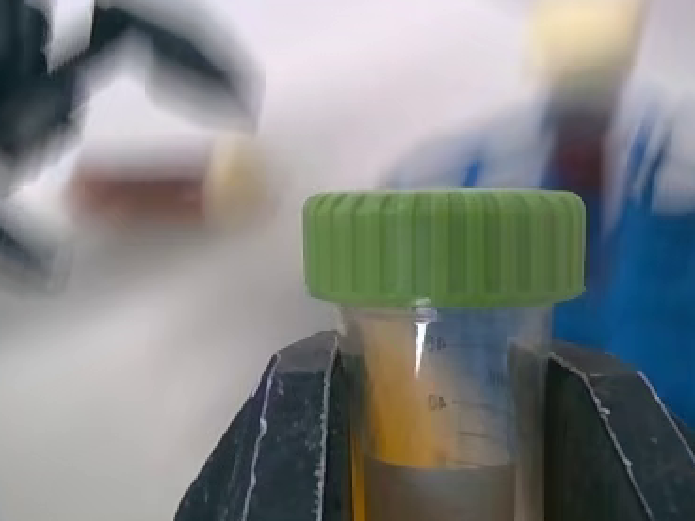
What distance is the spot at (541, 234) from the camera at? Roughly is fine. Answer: roughly 0.08 metres
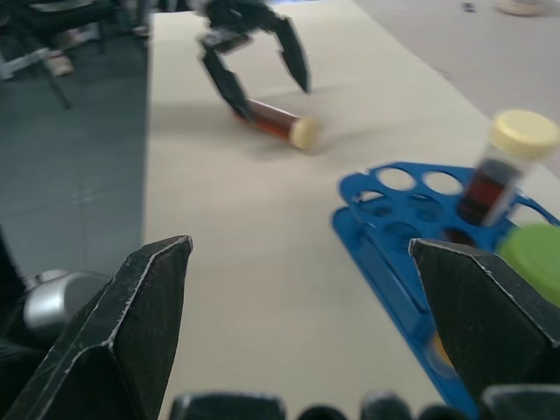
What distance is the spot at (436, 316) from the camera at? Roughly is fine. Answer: roughly 0.09 metres
